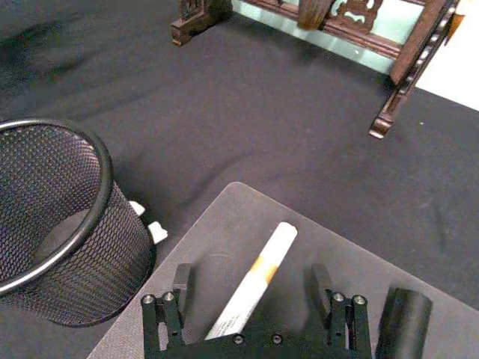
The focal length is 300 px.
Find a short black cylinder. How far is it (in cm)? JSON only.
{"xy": [402, 322], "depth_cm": 16.7}
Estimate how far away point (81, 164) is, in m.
0.168
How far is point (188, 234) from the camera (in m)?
0.212
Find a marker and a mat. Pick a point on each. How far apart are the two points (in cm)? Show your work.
Marker: at (257, 274), depth ≈ 18.3 cm
Mat: at (218, 232), depth ≈ 21.4 cm
Offset across the image ≈ 3.4 cm
Depth offset = 21.4 - 18.3 = 3.1 cm
Total distance = √(offset across the image² + depth offset²) = √(3.4² + 3.1²) = 4.6 cm
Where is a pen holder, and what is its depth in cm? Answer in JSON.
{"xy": [75, 247], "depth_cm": 10.9}
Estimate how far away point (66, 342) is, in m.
0.176
